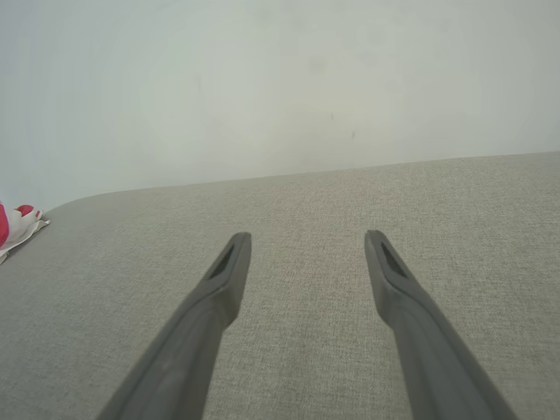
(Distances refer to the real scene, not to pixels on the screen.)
direct distance the spot at (465, 385)–the spot at (138, 86) = 704 millimeters
the spot at (258, 119) depth from viewpoint = 560 millimeters
closer one (the spot at (403, 298), the spot at (226, 160)) = The spot at (403, 298)
the spot at (465, 385) depth = 50 millimeters
the spot at (536, 165) distance to camera = 256 millimeters
d(the spot at (536, 165), the spot at (258, 119)) = 441 millimeters
camera range to the spot at (360, 265) = 193 millimeters
